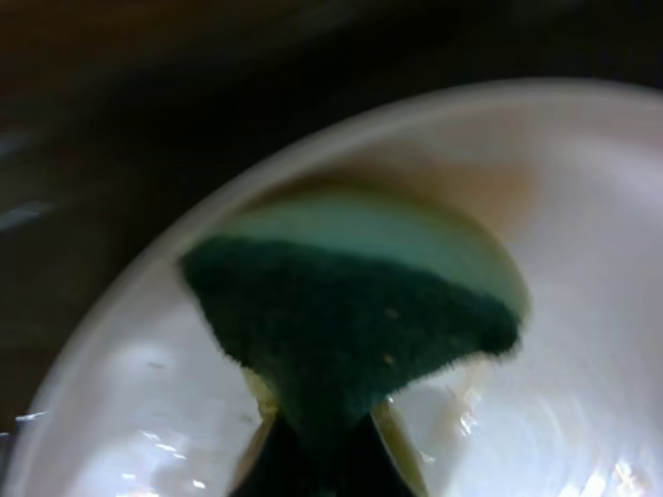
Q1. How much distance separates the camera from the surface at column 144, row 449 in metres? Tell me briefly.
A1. Roughly 0.097m from the viewpoint.

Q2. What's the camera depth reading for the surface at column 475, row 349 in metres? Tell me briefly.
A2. Approximately 0.103m.

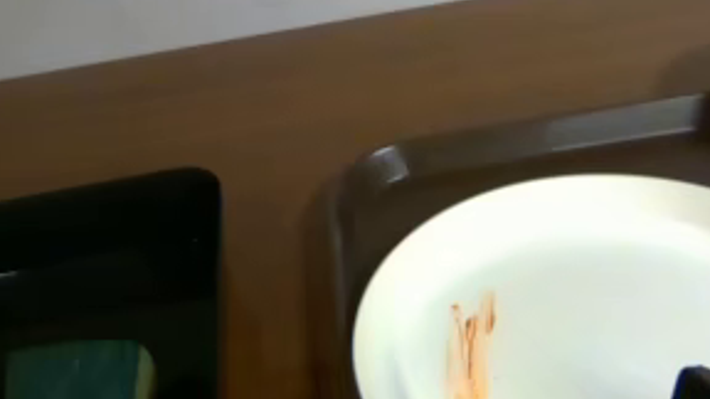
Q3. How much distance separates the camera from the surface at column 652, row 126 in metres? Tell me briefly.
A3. Roughly 0.428m from the viewpoint.

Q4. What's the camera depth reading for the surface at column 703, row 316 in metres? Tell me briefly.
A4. Approximately 0.324m.

